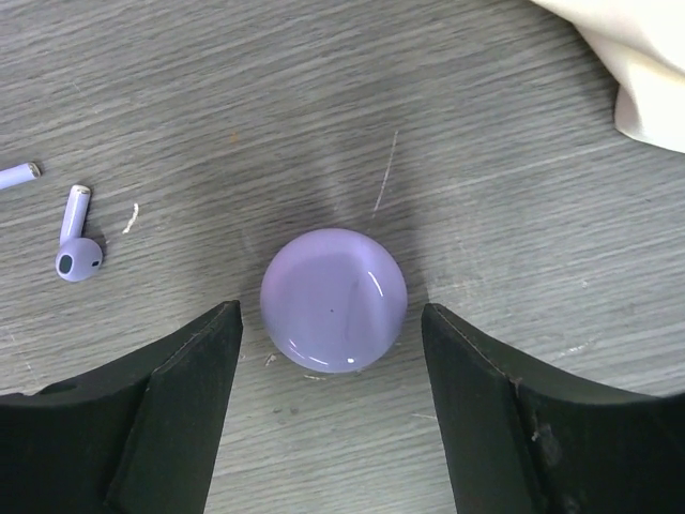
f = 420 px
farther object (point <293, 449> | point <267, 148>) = Point <293, 449>
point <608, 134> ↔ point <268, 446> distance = 0.170 metres
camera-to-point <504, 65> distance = 0.138 metres
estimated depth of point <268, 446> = 0.168 metres
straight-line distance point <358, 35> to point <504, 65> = 0.050 metres
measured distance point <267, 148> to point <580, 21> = 0.102 metres
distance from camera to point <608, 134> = 0.142 metres
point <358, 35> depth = 0.137 metres
